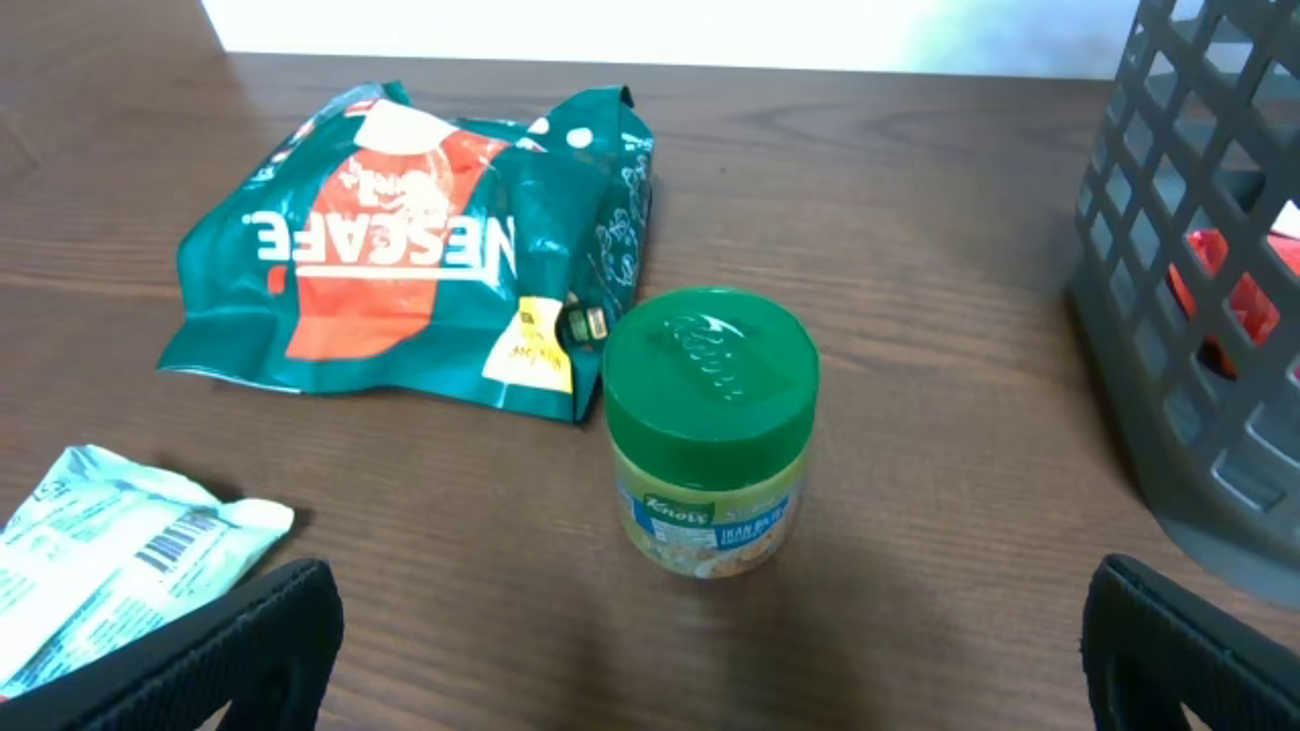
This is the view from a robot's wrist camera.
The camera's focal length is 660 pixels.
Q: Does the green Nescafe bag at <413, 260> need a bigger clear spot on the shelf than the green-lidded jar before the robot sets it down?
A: yes
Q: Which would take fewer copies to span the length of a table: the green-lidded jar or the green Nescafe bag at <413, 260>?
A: the green Nescafe bag
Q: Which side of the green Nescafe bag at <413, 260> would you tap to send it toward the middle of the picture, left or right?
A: left
